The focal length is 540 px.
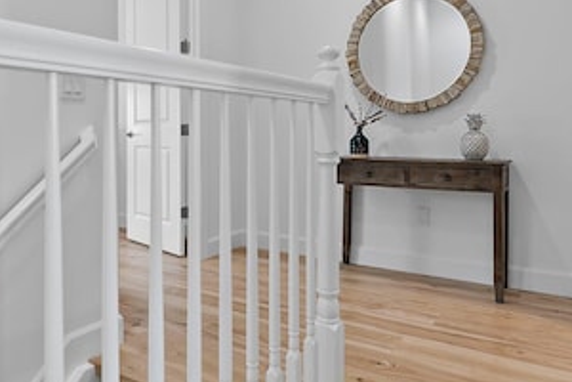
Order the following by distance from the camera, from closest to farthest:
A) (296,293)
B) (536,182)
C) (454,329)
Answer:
(296,293) → (454,329) → (536,182)

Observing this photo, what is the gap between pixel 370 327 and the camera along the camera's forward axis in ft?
8.40

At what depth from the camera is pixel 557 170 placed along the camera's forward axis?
10.0ft

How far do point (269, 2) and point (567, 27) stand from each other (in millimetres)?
1832

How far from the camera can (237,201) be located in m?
3.84

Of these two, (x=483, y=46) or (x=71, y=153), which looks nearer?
(x=71, y=153)

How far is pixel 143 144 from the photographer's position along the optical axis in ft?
12.0

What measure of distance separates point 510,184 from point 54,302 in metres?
2.89

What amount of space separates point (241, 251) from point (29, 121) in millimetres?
2264

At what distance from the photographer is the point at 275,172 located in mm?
1278

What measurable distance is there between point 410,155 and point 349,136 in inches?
16.1

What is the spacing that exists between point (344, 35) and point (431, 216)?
127cm

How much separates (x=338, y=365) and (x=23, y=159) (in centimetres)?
115

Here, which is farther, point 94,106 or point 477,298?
point 477,298

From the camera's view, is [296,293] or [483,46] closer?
[296,293]

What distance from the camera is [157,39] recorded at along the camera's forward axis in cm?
359

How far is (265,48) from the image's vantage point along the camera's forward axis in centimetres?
378

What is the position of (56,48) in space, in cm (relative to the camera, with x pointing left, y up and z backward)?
(30, 19, -66)

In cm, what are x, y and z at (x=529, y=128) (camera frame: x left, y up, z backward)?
(-130, 35, -309)

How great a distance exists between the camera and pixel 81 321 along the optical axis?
6.29 ft

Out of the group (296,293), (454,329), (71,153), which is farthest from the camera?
(454,329)

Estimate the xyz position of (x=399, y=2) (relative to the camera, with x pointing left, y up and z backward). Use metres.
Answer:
(-0.68, 1.16, -3.31)

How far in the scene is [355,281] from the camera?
3.26m
